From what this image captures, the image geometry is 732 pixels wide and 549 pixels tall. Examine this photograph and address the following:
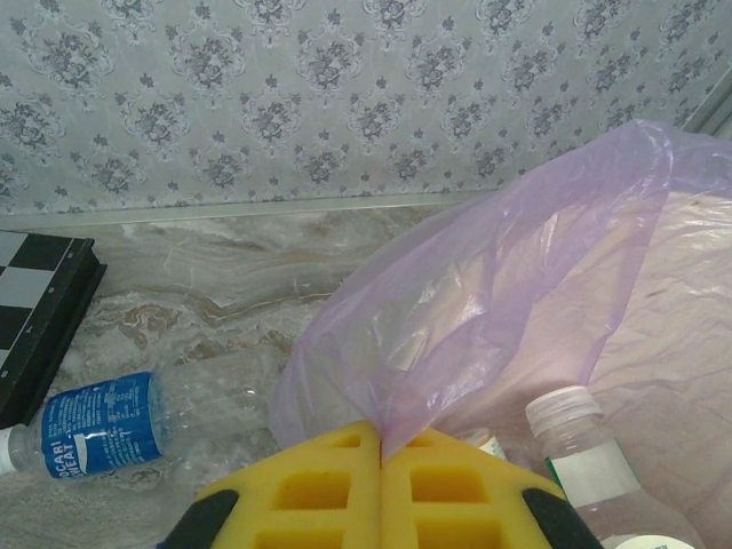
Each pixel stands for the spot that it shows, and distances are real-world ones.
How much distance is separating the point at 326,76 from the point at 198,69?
0.407 ft

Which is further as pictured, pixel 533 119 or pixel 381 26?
pixel 533 119

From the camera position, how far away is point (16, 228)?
1.586 ft

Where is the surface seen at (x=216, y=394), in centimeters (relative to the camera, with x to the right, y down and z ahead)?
(-13.7, 10.5, 39.5)

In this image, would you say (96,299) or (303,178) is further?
(303,178)

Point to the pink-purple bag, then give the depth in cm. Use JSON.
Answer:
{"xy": [515, 286], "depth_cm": 8.8}

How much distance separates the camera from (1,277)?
0.387 meters

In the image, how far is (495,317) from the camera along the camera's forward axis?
0.085 metres

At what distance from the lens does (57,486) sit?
0.334 metres

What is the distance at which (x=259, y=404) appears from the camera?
1.296ft

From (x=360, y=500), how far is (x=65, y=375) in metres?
0.421

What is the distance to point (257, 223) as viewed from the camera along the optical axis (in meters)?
0.524

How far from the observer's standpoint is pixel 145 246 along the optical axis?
48.0 centimetres

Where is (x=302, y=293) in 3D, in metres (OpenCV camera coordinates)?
(-0.073, 0.019, 0.474)

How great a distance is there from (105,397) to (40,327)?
0.105 meters

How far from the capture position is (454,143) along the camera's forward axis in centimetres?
57.0

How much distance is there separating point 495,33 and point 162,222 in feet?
1.362

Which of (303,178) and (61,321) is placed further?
(303,178)
